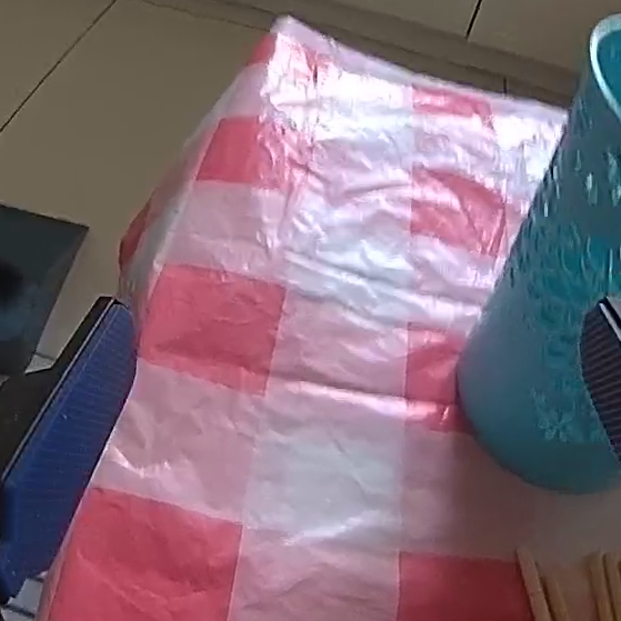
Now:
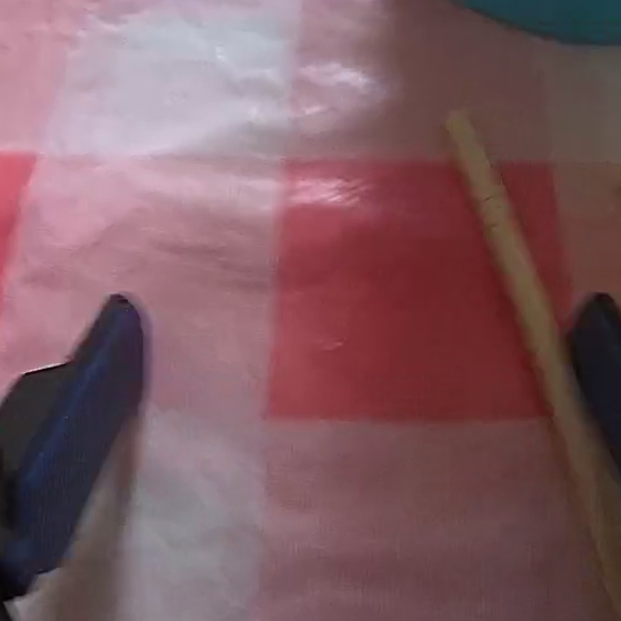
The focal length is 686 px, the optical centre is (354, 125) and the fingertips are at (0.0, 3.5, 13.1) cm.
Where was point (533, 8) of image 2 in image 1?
[540, 473]
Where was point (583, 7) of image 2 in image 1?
[567, 476]
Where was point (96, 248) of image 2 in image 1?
[291, 592]
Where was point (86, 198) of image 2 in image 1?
[281, 560]
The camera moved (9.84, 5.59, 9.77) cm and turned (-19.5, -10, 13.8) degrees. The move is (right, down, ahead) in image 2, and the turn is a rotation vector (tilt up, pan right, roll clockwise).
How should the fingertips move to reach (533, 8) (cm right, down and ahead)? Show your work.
Same point in image 1: (540, 473)
Lens distortion: too large to triangulate
Depth by eye ≈ 15.7 cm
Right of the camera ≈ 4.2 cm
Down from the camera ≈ -2.8 cm
Offset = (right, down, depth) − fingertips = (4.2, -2.8, 15.7) − (0.0, 3.5, 13.1) = (4.2, -6.3, 2.6) cm
Between the fingers? no
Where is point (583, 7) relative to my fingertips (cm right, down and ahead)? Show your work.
Same point in image 1: (567, 476)
Lens distortion: too large to triangulate
Depth by eye ≈ 15.2 cm
Right of the camera ≈ 5.3 cm
Down from the camera ≈ -2.8 cm
Offset = (right, down, depth) − fingertips = (5.3, -2.8, 15.2) − (0.0, 3.5, 13.1) = (5.3, -6.3, 2.1) cm
Between the fingers? no
